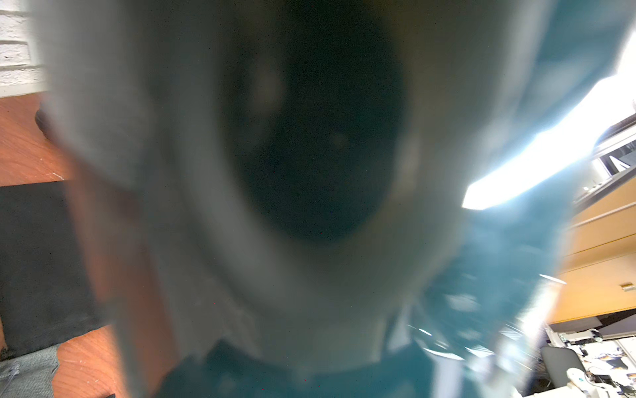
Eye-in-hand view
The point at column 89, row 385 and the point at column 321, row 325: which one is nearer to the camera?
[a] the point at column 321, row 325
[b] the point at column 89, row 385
a
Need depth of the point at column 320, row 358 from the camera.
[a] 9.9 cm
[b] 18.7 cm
b
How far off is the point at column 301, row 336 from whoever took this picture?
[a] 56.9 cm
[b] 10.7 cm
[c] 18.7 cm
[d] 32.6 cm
c
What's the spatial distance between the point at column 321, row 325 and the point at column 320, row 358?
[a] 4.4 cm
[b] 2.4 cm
b
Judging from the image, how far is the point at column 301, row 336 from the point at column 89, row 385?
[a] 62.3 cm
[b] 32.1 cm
b
